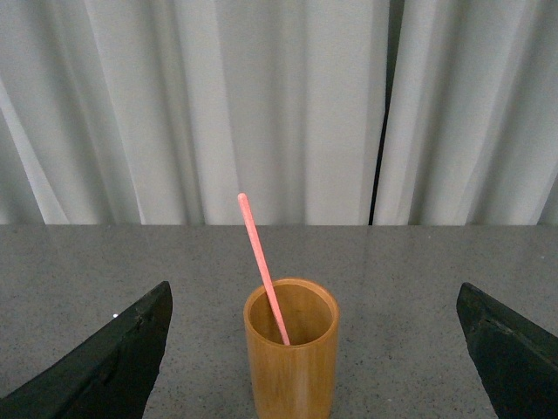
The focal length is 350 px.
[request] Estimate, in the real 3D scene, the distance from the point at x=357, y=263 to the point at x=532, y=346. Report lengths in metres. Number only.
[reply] 0.498
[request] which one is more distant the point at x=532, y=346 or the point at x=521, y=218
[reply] point at x=521, y=218
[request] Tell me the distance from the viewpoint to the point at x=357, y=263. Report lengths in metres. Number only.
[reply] 0.563
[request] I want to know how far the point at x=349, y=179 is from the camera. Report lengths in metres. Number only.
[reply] 0.616
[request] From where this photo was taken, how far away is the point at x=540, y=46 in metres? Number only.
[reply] 0.528
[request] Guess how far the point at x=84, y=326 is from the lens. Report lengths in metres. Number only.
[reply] 0.459
